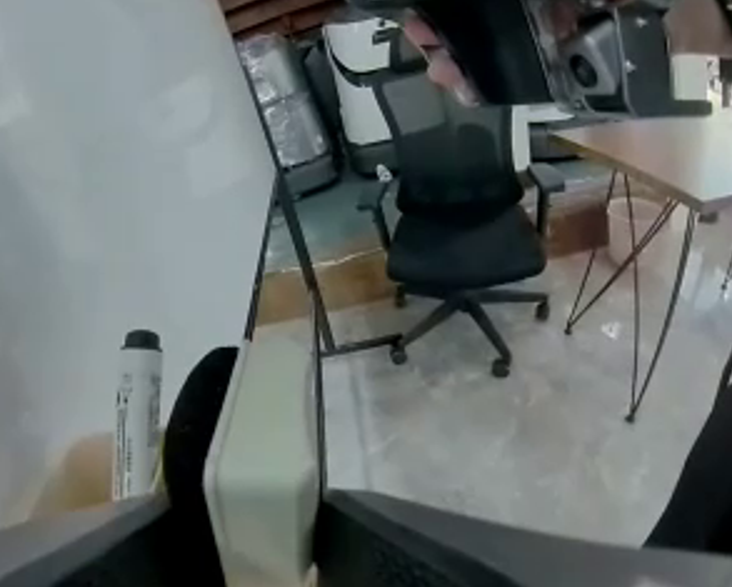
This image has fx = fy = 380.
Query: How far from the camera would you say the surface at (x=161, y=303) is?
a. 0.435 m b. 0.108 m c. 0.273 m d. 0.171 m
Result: c. 0.273 m
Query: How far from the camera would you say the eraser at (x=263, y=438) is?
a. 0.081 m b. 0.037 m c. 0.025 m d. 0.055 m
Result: a. 0.081 m
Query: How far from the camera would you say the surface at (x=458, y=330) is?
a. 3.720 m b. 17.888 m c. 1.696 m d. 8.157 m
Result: c. 1.696 m
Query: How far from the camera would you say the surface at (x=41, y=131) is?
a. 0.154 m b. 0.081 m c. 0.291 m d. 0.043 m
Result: a. 0.154 m
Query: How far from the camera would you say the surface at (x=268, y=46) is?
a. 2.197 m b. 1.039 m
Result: a. 2.197 m
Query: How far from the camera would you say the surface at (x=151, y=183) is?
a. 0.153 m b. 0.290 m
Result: b. 0.290 m
